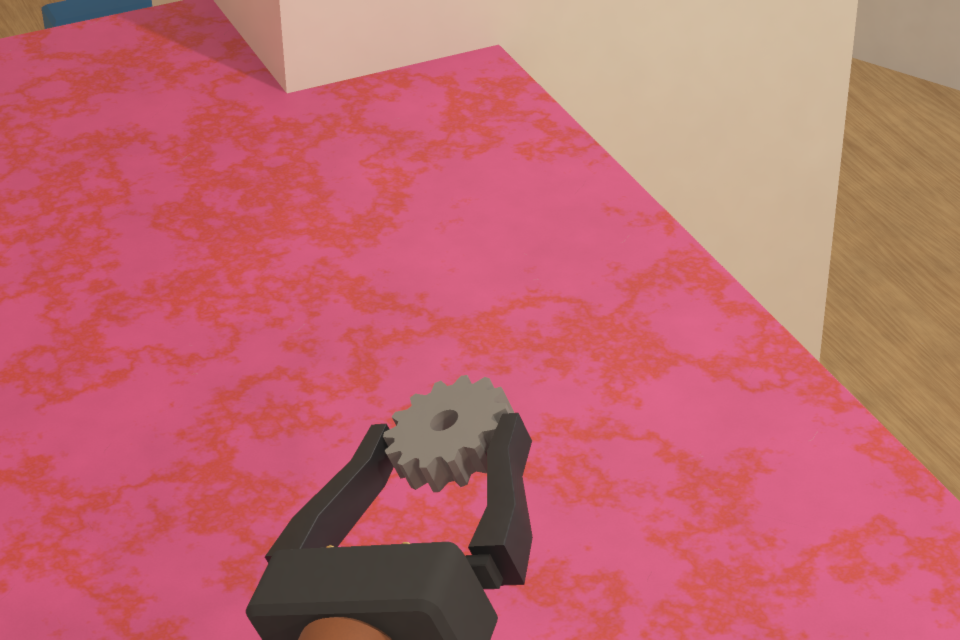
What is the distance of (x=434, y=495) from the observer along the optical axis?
1025 millimetres

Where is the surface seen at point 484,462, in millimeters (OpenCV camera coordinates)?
(2, 58, 817)

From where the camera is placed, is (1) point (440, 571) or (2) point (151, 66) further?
(2) point (151, 66)

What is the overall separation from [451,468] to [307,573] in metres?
0.082

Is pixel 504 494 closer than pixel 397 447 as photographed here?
Yes

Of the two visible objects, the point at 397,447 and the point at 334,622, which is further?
the point at 397,447

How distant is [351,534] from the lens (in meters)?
1.002

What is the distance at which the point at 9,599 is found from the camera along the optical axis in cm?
96.7

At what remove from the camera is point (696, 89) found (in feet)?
4.997

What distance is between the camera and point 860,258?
8.590 ft

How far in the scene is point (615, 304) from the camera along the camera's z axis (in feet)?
3.807

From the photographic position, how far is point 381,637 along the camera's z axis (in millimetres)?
738

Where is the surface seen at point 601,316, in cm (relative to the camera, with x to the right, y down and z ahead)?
(7.0, -0.2, 115.1)

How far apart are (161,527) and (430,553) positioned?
11.75 inches

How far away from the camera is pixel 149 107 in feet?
4.447

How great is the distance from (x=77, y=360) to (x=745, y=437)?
37.5 cm

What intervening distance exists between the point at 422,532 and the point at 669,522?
12.4 centimetres
